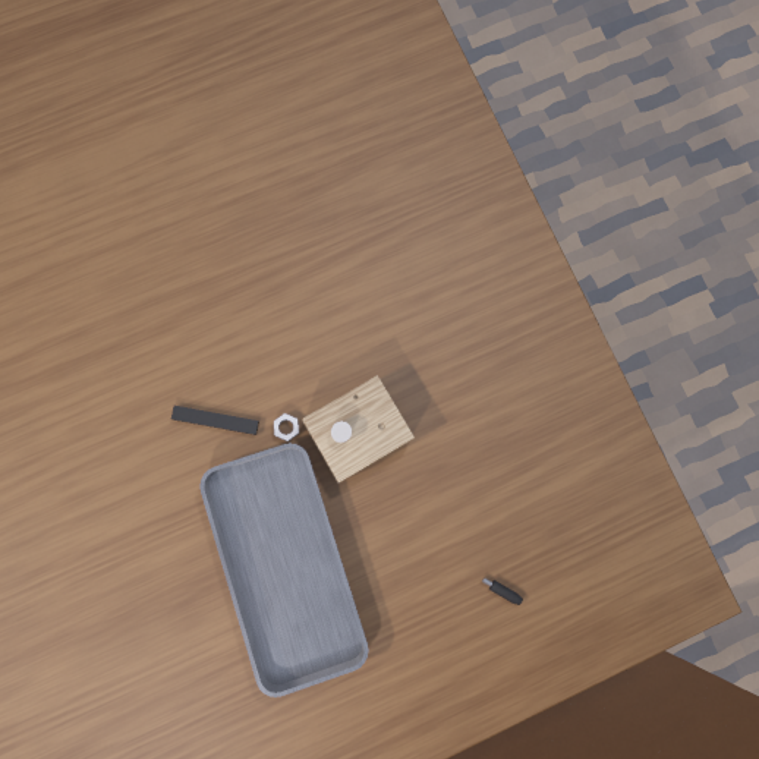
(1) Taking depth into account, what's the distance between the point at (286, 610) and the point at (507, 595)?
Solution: roughly 0.24 m
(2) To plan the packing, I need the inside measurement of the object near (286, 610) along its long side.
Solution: roughly 0.23 m
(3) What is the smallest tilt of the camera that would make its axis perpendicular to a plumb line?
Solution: roughly 81 degrees
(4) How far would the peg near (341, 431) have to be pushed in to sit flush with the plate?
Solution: roughly 0.02 m
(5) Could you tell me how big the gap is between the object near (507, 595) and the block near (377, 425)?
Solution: roughly 0.17 m
